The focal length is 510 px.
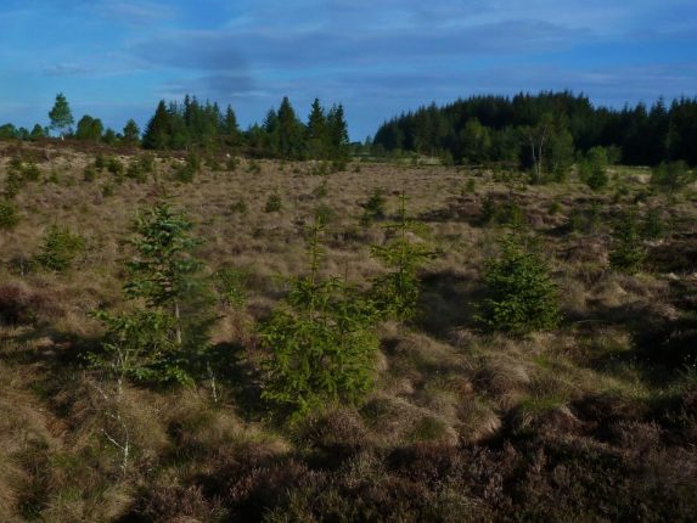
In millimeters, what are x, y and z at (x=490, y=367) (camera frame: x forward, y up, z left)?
(8513, -1747, -2322)

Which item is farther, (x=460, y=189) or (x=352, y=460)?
(x=460, y=189)

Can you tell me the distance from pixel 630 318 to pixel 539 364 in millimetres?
3213

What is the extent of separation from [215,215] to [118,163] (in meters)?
15.2

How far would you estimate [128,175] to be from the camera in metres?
32.5

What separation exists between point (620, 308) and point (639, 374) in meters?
3.11

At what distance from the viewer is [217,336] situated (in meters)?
9.42

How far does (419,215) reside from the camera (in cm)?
2370

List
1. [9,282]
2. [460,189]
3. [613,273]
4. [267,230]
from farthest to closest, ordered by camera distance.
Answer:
[460,189] → [267,230] → [613,273] → [9,282]

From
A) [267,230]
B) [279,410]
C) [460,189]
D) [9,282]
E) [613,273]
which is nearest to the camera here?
[279,410]

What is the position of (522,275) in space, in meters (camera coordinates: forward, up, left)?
(10.15, -0.27, -3.37)

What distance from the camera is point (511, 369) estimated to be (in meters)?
8.39

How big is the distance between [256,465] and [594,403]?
486 cm

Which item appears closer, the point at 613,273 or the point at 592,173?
the point at 613,273

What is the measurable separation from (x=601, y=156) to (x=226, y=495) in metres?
52.7

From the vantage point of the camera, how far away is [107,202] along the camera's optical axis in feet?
80.8

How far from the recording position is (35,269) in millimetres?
12924

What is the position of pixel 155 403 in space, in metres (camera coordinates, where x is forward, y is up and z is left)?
(7.45, -2.12, 2.90)

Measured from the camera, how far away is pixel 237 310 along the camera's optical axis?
10822 mm

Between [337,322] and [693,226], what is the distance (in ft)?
66.0

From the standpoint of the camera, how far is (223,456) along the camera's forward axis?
6.19m

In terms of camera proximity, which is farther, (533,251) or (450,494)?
(533,251)

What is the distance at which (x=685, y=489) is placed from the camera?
4.77 meters
